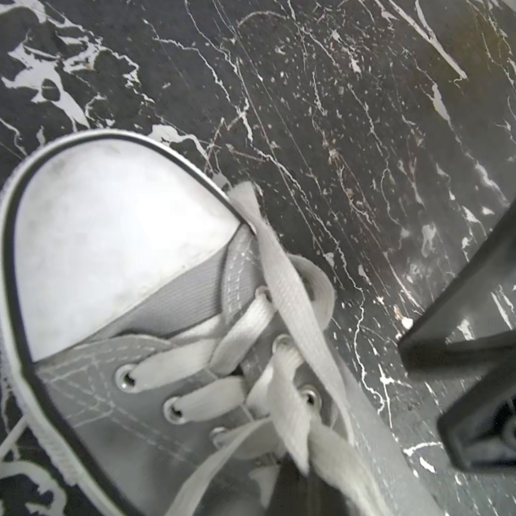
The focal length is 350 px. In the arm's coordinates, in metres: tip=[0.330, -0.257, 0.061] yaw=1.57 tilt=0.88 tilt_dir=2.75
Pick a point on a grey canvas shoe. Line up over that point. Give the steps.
Grey canvas shoe: pixel (101, 247)
Where the gripper would land: (255, 445)
Error right in the picture: about -0.060 m
Error up in the picture: about 0.057 m
Picture right, in the arm's axes = (cos(yaw), sin(yaw)) = (cos(1.57), sin(1.57)) = (0.001, 1.000)
Picture up, in the arm's axes = (-sin(yaw), cos(yaw)) = (-1.000, 0.001)
Move = error right * picture right + error up * picture up = -0.060 * (0.001, 1.000) + 0.057 * (-1.000, 0.001) = (-0.057, -0.060) m
New position = tip + move = (0.330, -0.257) + (-0.057, -0.060) = (0.273, -0.317) m
Distance to move = sqrt((-0.057)^2 + (-0.060)^2) = 0.083 m
Lined up before the move (within 0.02 m)? 0.083 >= 0.02, so no
